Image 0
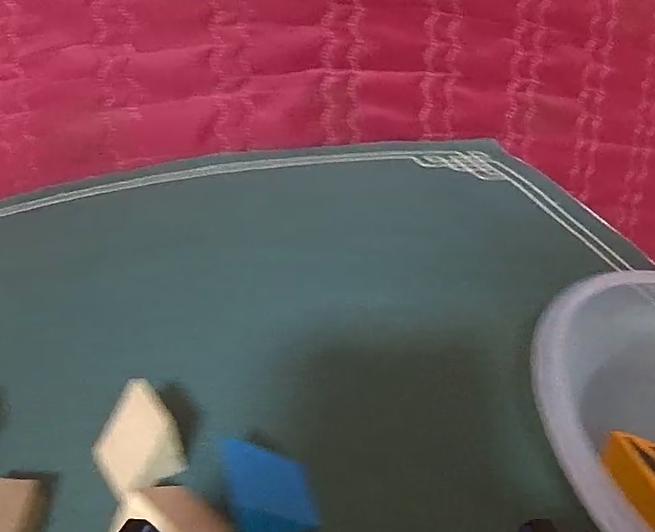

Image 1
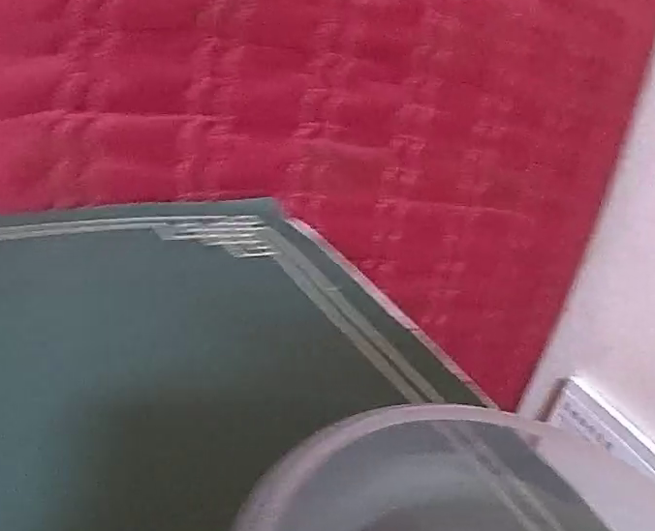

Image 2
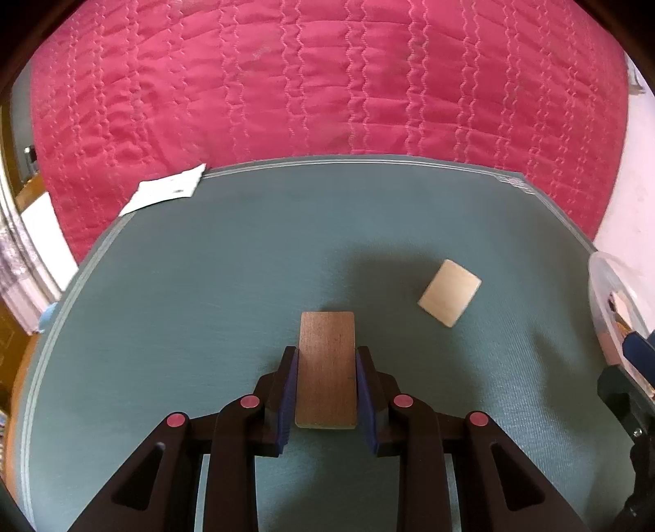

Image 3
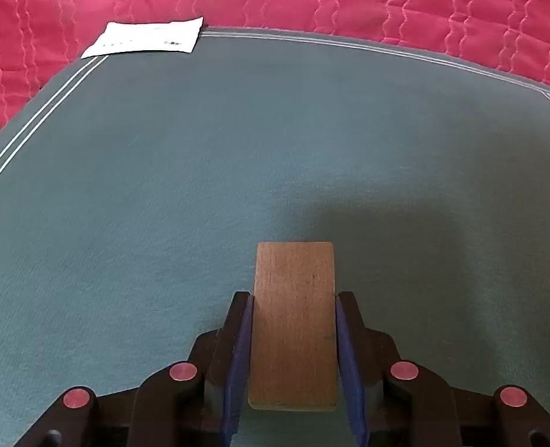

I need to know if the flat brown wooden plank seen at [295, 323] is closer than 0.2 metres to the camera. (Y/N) Y
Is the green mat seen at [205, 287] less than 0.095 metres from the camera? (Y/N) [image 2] N
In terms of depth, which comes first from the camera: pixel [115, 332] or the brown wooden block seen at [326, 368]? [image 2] brown wooden block seen at [326, 368]
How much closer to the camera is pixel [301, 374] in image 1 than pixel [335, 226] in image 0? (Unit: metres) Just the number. 0.054
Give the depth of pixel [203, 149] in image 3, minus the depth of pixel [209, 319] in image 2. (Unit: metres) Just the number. 0.092
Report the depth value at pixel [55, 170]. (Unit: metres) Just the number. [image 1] 0.413
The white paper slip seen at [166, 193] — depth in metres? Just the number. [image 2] 0.323
